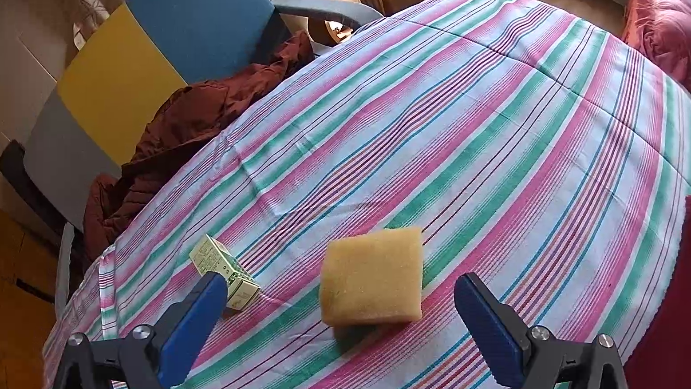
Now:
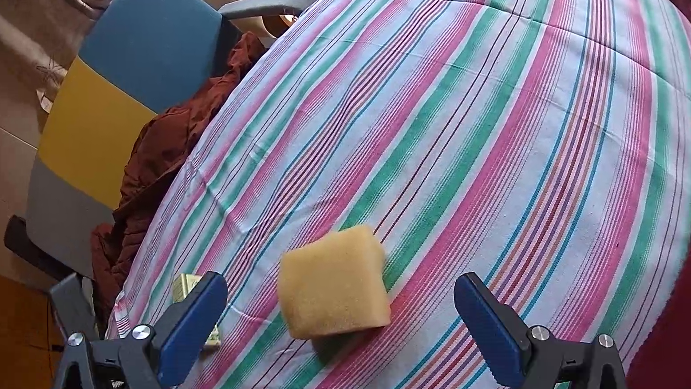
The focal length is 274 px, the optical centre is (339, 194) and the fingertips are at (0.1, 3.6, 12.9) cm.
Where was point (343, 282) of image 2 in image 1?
[392, 273]
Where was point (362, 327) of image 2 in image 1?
[397, 319]
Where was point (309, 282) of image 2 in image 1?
[358, 267]
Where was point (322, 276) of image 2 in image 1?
[373, 264]
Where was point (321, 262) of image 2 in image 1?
[373, 251]
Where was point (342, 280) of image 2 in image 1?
[392, 271]
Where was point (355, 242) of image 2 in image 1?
[408, 240]
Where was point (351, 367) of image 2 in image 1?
[371, 357]
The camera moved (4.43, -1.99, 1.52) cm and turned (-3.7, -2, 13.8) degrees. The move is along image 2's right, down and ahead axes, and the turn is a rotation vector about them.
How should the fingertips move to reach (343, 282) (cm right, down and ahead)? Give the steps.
In image 1: (392, 273)
Lens distortion: small
With the camera's turn undone = (392, 273) rotated by (3.7, 2, -13.8) degrees = (416, 239)
Parallax in x = 416 - 343 = 73 px
Pixels from centre = 416 - 339 = 77 px
Depth = (focal length * move right - pixels from centre * move ahead) / parallax = (274 * 4.43 - 77 * 1.52) / 73 = (1213.82 - 117.04) / 73 = 1096.78 / 73 = 15.0 cm
Right of the camera ~ 0.2 cm
Down from the camera ~ 5.0 cm
From the fingertips = (right, down, depth) - fingertips = (0.2, 5.0, 15.0) - (0.1, 3.6, 12.9) = (0.1, 1.4, 2.1) cm
Between the fingers? no
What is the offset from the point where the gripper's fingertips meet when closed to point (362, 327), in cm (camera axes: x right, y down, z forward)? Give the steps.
In image 1: (397, 319)
Lens distortion: too large to triangulate
Depth by eye ~ 12.9 cm
Right of the camera ~ 1.2 cm
Down from the camera ~ 6.9 cm
From the fingertips = (right, down, depth) - fingertips = (1.2, 6.9, 12.9) - (0.1, 3.6, 12.9) = (1.1, 3.3, 0.0) cm
Between the fingers? no
